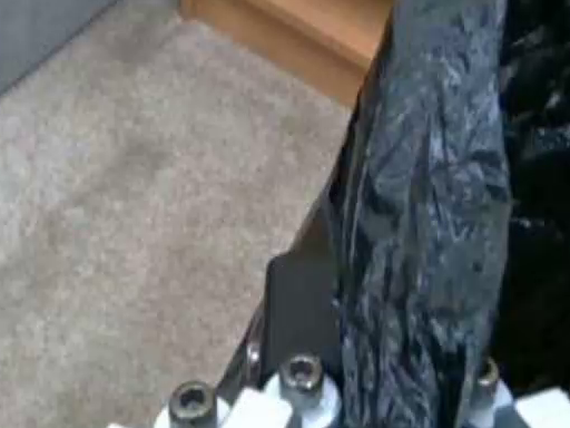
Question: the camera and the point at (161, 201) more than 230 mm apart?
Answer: yes

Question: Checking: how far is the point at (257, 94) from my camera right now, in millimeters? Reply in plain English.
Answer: The point at (257, 94) appears at a camera distance of 686 mm.

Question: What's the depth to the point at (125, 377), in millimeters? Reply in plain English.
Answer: The point at (125, 377) is at a depth of 436 mm.

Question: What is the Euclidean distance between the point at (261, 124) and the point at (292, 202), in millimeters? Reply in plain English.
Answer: In the real scene, the point at (261, 124) and the point at (292, 202) are separated by 104 mm, point to point.

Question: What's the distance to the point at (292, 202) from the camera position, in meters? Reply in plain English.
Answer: The point at (292, 202) appears at a camera distance of 0.588 m.

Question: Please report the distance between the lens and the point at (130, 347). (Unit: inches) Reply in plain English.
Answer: The camera is separated from the point at (130, 347) by 17.8 in.

